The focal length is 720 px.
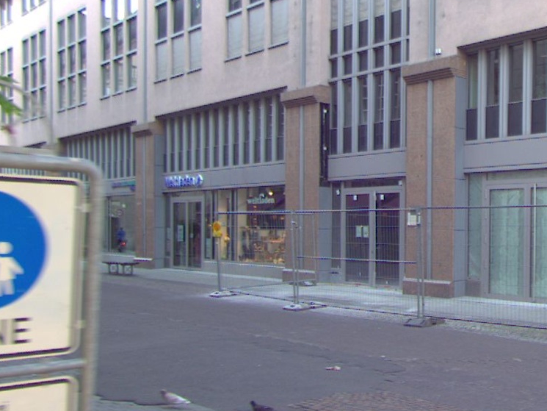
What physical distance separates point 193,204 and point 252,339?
21756 millimetres

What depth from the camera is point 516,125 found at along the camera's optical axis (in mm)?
15271

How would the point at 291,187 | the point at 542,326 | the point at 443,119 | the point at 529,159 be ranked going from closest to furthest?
the point at 542,326 → the point at 529,159 → the point at 443,119 → the point at 291,187

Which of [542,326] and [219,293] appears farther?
[219,293]

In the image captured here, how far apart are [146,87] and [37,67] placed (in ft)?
42.6

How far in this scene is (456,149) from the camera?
16695 millimetres

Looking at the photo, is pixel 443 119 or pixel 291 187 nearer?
pixel 443 119

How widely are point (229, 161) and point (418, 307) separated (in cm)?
1254

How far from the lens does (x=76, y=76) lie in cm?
3620

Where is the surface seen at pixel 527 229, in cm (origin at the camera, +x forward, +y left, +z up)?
(1526, -558, -49)

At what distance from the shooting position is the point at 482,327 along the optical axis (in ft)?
36.6

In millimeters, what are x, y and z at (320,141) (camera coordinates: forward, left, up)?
(21095, -1411, 1758)

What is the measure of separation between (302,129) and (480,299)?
8.29 m

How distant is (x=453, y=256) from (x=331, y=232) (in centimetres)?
499

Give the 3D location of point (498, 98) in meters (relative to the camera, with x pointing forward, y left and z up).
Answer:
(15.78, -5.05, 2.35)

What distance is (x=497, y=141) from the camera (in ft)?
51.9

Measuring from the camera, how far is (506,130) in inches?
623

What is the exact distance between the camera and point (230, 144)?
2557 cm

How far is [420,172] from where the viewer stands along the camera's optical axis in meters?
17.3

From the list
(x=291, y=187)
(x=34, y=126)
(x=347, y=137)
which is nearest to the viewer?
(x=347, y=137)

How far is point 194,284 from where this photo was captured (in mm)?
19784

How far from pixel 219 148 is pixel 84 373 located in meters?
17.8
